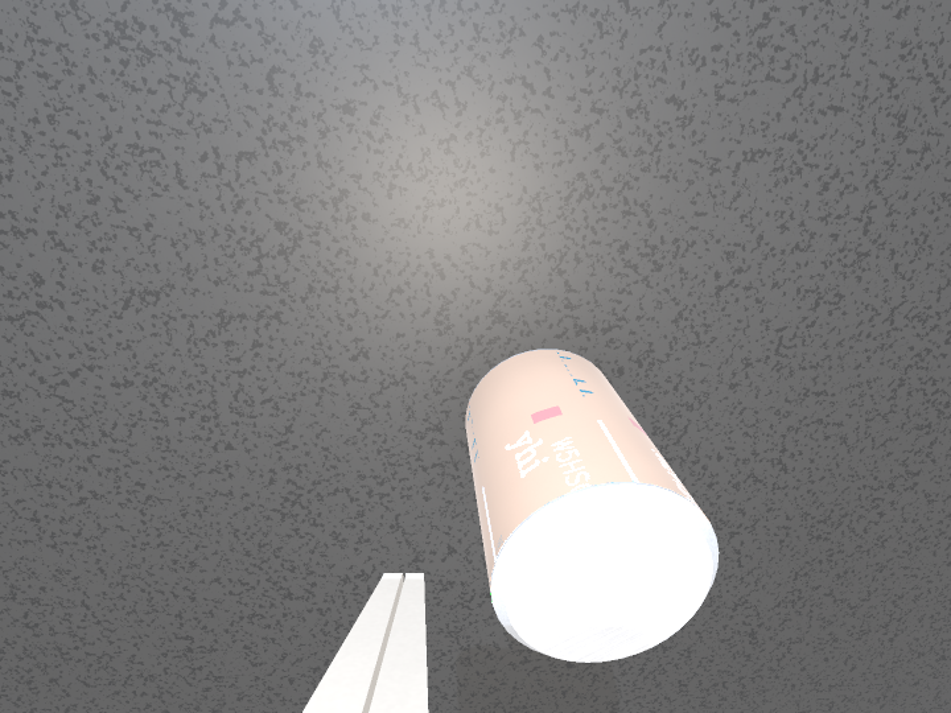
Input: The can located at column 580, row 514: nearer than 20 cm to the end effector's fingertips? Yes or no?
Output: Yes
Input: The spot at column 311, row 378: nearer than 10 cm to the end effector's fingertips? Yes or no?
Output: No
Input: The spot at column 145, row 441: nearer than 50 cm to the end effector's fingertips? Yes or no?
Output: Yes
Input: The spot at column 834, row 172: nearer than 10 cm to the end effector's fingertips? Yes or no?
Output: No
